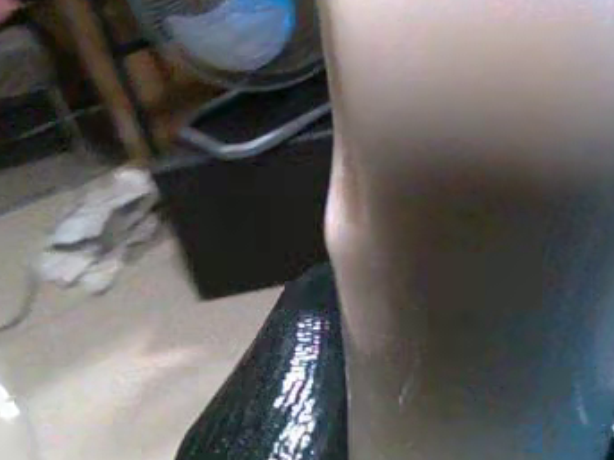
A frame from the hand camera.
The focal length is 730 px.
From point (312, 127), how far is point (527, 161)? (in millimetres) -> 1121 millimetres
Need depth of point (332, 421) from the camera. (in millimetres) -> 61 millimetres
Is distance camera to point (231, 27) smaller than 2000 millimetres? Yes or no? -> yes
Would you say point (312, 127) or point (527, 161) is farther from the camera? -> point (312, 127)
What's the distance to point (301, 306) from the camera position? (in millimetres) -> 70 millimetres
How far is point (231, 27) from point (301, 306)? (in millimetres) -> 1072 millimetres
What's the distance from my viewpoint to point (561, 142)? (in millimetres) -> 52 millimetres
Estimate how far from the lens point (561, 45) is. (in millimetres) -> 52 millimetres
